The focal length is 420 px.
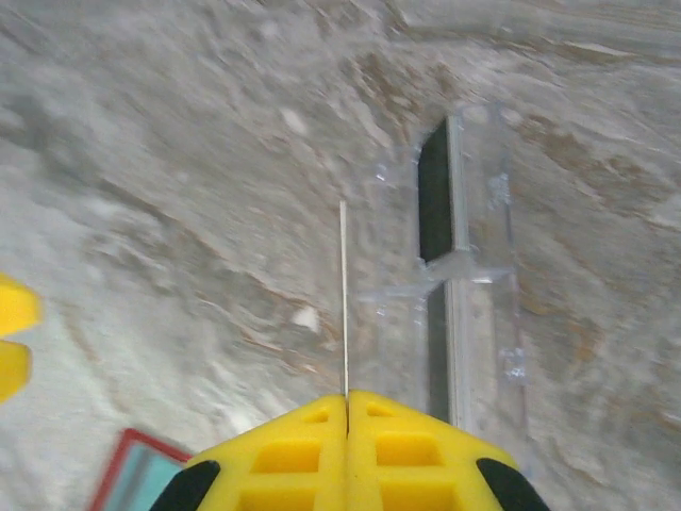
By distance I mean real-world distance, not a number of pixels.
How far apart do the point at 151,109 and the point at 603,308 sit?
432 millimetres

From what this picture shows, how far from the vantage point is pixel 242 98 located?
0.39 metres

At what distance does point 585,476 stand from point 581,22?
14.06 inches

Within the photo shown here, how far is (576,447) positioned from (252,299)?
253 mm

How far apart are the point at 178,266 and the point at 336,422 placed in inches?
12.39

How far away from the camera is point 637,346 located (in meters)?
0.28

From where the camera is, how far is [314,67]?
1.274ft

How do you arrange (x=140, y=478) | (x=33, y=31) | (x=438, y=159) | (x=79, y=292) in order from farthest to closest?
(x=33, y=31) → (x=79, y=292) → (x=140, y=478) → (x=438, y=159)

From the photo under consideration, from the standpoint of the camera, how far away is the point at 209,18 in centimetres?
42.8

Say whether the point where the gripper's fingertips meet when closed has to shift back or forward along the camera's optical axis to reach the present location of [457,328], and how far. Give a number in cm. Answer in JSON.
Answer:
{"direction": "forward", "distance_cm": 11.8}

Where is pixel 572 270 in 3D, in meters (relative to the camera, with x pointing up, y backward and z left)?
(-0.011, -0.301, -0.169)

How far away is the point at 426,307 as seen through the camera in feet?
1.02

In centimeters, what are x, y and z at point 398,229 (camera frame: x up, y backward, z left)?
(2.1, -33.2, -4.5)

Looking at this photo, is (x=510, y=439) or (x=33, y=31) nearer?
(x=510, y=439)

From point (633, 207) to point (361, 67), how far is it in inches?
9.93

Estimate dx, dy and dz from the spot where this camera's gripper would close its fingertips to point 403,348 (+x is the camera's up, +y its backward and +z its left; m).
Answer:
(-0.033, -0.214, -0.045)

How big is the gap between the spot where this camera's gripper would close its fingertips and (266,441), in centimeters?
2.7

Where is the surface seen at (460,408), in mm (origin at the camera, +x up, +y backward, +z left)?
(-73, -199, -57)

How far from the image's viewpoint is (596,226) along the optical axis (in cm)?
30.7

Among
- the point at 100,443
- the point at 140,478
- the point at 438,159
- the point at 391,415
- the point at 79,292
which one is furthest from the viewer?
the point at 79,292

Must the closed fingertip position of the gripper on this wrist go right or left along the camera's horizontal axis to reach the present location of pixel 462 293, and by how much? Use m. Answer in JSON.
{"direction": "right", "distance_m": 0.062}

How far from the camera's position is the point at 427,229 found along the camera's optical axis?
0.860 ft

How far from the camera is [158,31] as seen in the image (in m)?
0.44

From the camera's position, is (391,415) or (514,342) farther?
(514,342)

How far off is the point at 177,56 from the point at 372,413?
448 mm

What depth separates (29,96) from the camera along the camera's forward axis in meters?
0.44
